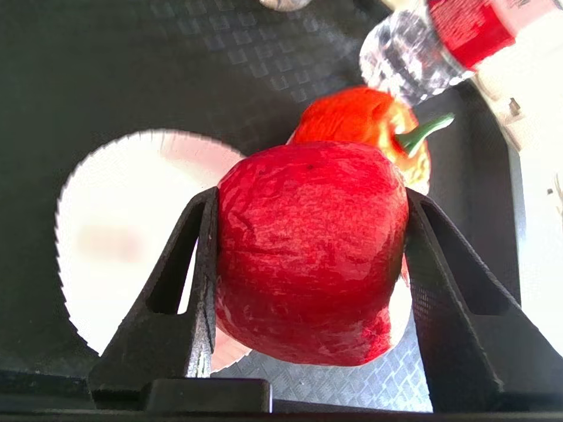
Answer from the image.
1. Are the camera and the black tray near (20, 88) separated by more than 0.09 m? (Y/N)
Y
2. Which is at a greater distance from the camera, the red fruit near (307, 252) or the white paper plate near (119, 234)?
The white paper plate, I'd say.
